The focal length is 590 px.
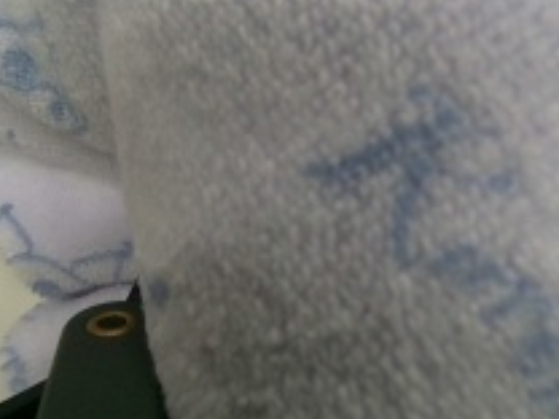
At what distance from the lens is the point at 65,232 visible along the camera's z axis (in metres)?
0.11

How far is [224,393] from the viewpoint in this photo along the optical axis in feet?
0.21

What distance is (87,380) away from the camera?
0.07m

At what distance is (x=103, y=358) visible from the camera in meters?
0.08

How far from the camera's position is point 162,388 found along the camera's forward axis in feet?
0.24

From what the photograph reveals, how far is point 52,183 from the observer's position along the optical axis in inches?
4.44

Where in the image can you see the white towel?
(415, 232)

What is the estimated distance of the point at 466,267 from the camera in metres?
0.06
